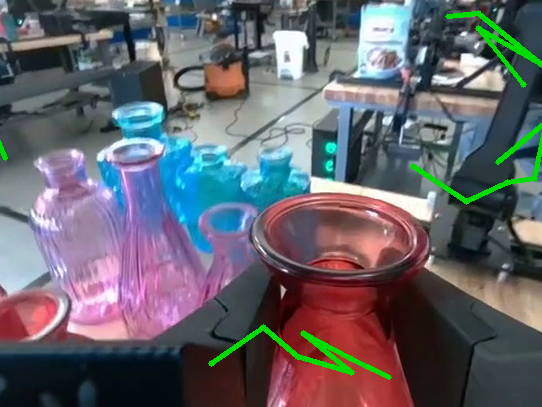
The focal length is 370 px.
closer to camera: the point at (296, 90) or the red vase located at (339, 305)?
The red vase located at (339, 305).
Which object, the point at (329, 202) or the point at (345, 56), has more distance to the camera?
The point at (345, 56).
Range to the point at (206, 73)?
~4.17 m.
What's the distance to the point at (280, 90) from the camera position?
~4.64 m.
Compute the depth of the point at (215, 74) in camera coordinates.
~4.13 m.
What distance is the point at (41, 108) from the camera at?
~3.36 m.
